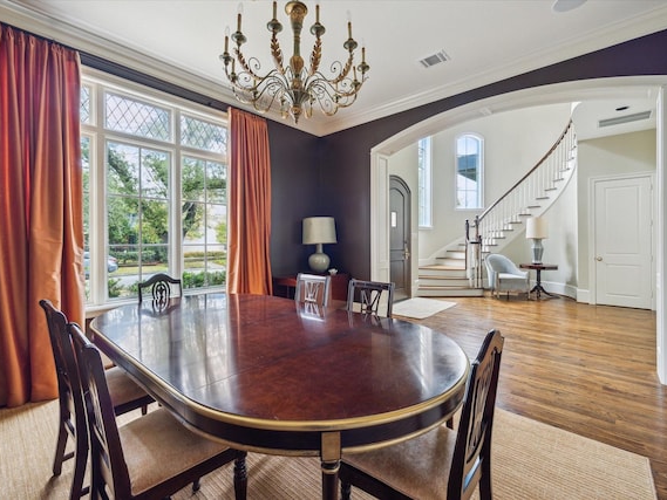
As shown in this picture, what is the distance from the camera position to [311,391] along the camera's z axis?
102cm

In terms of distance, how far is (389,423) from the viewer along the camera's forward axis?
0.89 meters

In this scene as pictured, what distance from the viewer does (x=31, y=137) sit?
2.45 m

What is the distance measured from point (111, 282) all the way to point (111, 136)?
135 cm

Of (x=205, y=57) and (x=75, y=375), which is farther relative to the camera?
(x=205, y=57)

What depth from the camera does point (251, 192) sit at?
3.88m

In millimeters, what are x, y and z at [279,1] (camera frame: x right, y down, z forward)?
(-392, -1811, 2396)

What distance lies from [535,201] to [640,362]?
4.91 m

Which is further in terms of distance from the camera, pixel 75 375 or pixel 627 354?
pixel 627 354

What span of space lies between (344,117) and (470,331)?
10.9 ft

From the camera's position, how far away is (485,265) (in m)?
6.81

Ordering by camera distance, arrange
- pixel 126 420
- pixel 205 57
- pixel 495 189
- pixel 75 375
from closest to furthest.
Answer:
1. pixel 75 375
2. pixel 126 420
3. pixel 205 57
4. pixel 495 189

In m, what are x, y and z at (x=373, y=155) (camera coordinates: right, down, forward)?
(0.54, -1.28, 4.41)

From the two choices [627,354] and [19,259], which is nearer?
[19,259]

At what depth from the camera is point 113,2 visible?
240 cm

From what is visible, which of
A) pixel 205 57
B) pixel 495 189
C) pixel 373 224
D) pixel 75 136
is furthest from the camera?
pixel 495 189

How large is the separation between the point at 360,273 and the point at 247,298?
2.19m

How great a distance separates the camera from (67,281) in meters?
2.61

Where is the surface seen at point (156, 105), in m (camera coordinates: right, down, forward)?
(-1.81, -1.47, 3.37)

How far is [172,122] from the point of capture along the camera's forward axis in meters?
3.47

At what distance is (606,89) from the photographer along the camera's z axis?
282 cm

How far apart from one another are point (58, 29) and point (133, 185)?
1.28m

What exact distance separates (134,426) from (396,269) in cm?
521
